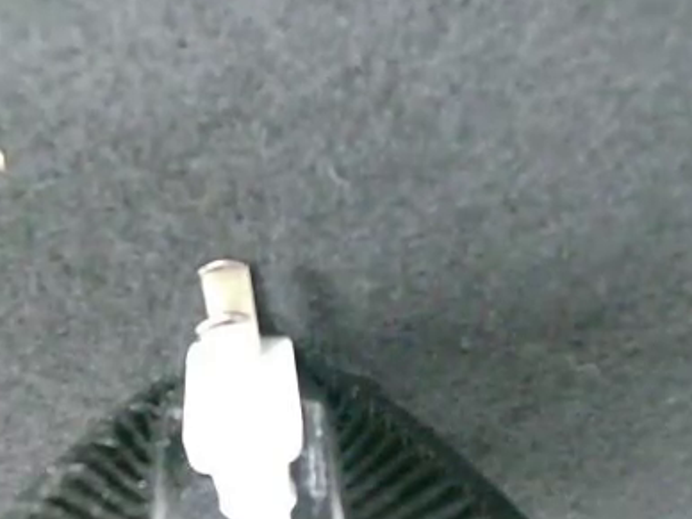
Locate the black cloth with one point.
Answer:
(560, 63)

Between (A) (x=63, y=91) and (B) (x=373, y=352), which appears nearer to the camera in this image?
(A) (x=63, y=91)

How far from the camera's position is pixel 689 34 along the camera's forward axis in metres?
0.113

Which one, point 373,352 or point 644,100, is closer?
point 644,100

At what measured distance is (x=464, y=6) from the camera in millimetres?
110

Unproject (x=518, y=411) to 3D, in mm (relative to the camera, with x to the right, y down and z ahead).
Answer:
(32, 28, 150)

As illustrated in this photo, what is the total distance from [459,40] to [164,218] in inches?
2.03

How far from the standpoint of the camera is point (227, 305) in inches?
5.17

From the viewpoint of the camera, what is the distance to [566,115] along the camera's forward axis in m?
0.118

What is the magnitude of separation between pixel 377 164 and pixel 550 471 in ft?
0.246

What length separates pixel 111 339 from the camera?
0.453 feet

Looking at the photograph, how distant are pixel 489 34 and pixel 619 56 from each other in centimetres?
1.9

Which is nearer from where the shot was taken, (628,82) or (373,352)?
(628,82)

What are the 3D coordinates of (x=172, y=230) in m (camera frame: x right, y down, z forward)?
(-0.028, -0.005, 0.127)

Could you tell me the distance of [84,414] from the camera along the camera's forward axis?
0.148 metres

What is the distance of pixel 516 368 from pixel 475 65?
57 millimetres

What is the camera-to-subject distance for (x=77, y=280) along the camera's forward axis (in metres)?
0.132

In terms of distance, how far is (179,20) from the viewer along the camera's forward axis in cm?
11.0
